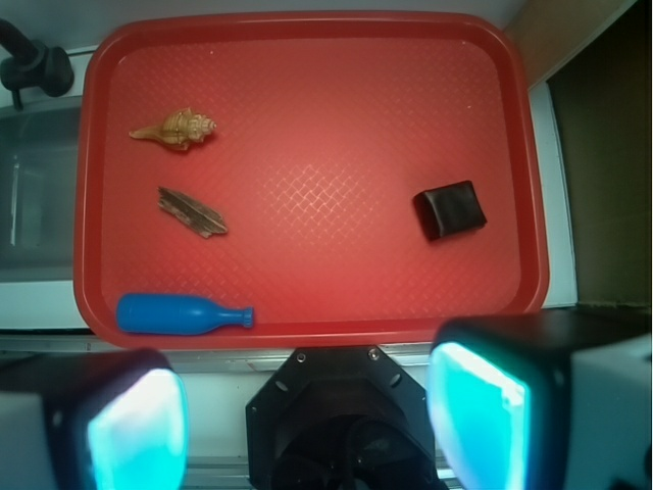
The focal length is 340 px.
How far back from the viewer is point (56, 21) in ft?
0.941

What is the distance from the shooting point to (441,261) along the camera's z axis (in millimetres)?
287

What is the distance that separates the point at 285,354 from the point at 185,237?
131 millimetres

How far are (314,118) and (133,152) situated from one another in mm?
166

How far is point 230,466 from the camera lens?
0.279 metres

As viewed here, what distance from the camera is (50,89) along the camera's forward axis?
30.7 centimetres

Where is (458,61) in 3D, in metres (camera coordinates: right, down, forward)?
(0.139, -0.176, 0.302)

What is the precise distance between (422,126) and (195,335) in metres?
0.266

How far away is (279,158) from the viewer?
11.56 inches

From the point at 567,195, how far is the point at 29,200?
52.5cm

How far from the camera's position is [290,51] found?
30.3 cm

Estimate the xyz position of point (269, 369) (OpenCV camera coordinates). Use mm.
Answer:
(-34, 101, 285)

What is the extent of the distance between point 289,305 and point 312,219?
2.96 inches

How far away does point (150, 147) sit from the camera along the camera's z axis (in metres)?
0.295

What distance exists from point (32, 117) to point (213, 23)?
8.30 inches

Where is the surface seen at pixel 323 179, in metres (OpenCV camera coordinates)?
(0.012, -0.061, 0.292)

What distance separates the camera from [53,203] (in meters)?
0.314

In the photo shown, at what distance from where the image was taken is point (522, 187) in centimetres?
28.7
